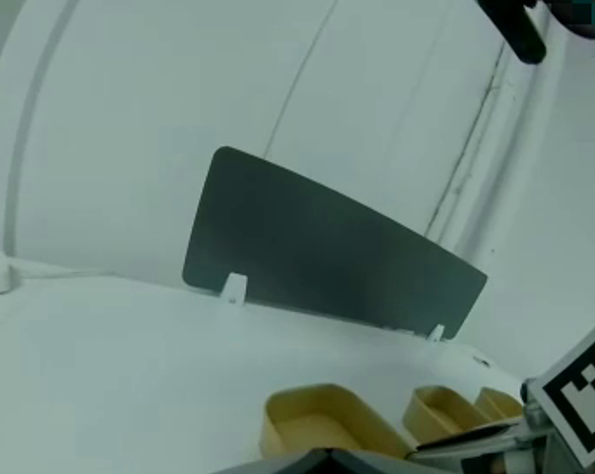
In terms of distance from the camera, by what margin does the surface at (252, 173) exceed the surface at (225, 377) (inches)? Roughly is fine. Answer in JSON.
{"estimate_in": 7}
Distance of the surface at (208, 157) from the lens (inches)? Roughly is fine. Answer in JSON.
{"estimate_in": 21}
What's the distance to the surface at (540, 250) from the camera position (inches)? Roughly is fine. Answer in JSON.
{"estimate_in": 28}
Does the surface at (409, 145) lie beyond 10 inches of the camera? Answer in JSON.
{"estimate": true}
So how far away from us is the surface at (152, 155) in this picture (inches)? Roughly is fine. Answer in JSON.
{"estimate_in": 19}
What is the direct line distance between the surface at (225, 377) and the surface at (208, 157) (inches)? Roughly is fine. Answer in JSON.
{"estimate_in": 16}
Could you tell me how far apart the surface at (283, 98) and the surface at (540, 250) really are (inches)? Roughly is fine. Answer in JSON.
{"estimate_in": 36}
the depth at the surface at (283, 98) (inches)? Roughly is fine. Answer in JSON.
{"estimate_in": 21}
